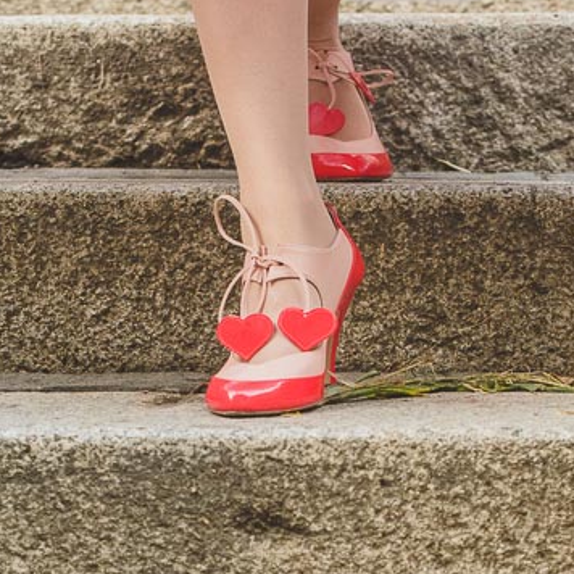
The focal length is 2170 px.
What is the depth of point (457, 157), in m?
1.875
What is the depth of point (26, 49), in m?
1.770
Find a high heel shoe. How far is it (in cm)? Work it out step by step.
Pixel: (278, 329)
Endpoints: (258, 413), (329, 208)
Span in the image = √((329 − 258)² + (413 − 208)²) = 217 px
True span ≈ 14.7 cm
Distance from the camera = focal length × true span ÷ span in the image = 2170 × 14.7 ÷ 217 = 147.0 cm
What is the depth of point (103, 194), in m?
1.580
